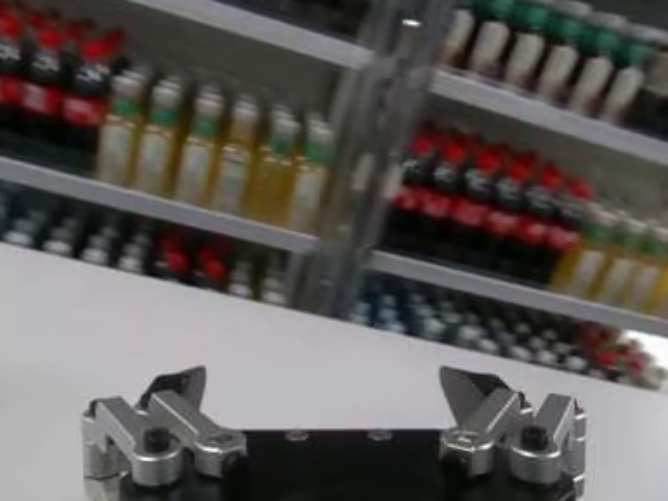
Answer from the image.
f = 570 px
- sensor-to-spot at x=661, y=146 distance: 118 cm.
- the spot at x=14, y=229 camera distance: 106 cm.
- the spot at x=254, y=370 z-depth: 51 cm.
